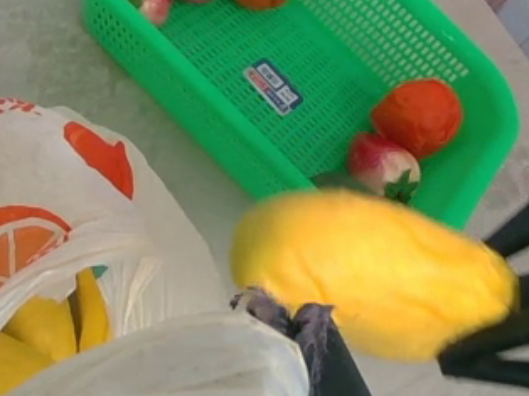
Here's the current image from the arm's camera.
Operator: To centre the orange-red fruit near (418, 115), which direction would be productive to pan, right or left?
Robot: right
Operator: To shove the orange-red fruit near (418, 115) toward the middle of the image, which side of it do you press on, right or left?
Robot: right
